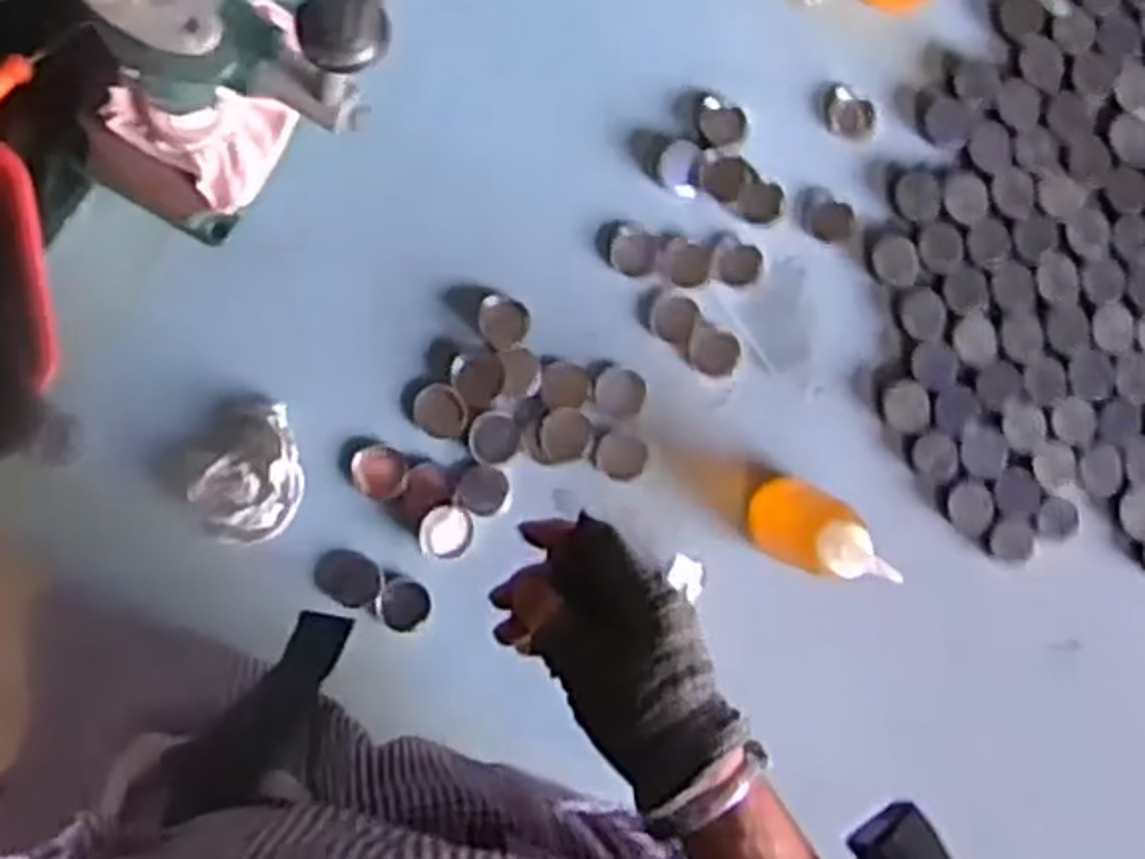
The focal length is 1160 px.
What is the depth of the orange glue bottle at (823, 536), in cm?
72.7
